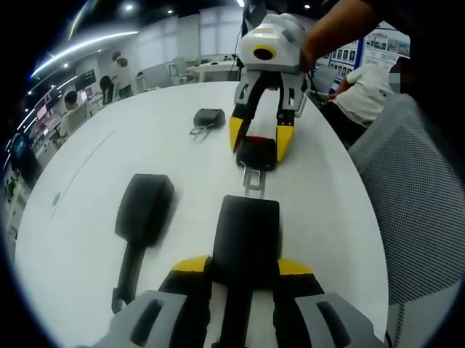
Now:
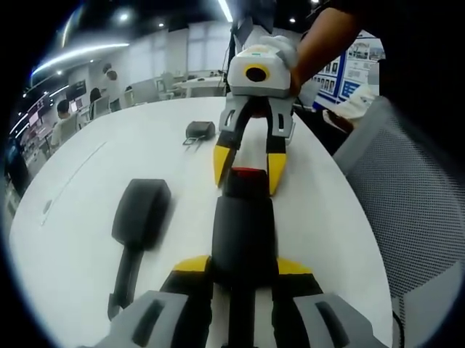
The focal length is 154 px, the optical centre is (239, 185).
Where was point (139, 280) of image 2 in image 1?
[140, 277]
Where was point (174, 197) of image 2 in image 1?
[178, 192]
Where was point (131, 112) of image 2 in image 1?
[140, 100]
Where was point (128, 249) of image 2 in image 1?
[130, 246]
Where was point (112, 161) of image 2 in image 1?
[119, 151]
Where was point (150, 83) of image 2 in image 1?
[162, 68]
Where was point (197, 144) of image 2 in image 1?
[205, 133]
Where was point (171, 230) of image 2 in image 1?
[173, 227]
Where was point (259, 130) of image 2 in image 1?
[271, 118]
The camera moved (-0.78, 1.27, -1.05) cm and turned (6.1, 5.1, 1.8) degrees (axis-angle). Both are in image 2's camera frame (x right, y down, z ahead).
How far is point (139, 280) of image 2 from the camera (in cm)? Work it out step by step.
Match in image 1: (140, 277)
Lens distortion: too large to triangulate
Estimated depth: about 9.4 cm
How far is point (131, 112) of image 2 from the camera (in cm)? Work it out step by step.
Match in image 1: (140, 100)
Lens distortion: too large to triangulate
Estimated depth: about 48.3 cm
